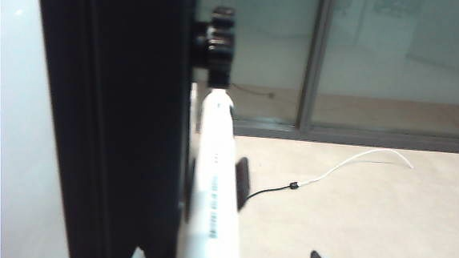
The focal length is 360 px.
For moving the marker pen @ column 212, row 196 to the black upright post @ column 121, row 83, state the direction in the image: up or down. Answer: up
Horizontally, relative to the marker pen @ column 212, row 196, is the black upright post @ column 121, row 83 left or right in the picture? Answer: left
After the gripper moves 3.8 cm in its pointing direction, are the fingertips beyond the point level with the marker pen @ column 212, row 196? Answer: yes
